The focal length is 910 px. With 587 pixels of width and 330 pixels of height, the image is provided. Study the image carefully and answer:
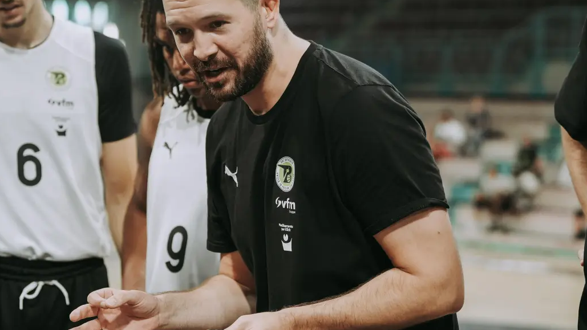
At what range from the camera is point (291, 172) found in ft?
7.05

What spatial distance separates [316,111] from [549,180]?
1327cm

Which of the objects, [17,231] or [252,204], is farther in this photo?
[17,231]

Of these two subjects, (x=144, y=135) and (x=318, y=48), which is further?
(x=144, y=135)

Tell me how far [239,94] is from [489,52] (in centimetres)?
1568

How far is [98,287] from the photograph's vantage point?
10.6ft

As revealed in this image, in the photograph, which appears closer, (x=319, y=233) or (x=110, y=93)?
(x=319, y=233)

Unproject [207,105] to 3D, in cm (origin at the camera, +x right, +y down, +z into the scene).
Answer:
(-28, -19, 299)

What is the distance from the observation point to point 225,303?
241 centimetres

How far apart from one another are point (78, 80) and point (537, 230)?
12012mm

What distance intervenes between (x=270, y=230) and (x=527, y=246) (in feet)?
38.7

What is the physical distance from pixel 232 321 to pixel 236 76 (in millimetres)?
687

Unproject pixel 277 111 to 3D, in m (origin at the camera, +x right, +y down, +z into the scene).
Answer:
(-0.04, -0.13, 2.18)

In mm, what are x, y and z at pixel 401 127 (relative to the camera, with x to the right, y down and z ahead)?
(237, -83, 2025)

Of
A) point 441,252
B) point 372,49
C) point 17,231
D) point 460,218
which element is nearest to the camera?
point 441,252

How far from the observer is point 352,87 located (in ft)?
6.79

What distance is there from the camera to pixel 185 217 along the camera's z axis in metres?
2.92

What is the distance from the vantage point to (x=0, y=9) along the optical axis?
3169 millimetres

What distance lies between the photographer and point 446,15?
20.4 m

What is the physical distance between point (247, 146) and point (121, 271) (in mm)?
1312

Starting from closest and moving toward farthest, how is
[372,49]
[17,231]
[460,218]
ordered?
1. [17,231]
2. [460,218]
3. [372,49]

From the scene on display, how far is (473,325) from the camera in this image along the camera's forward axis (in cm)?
798

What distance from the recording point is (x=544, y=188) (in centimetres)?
1477
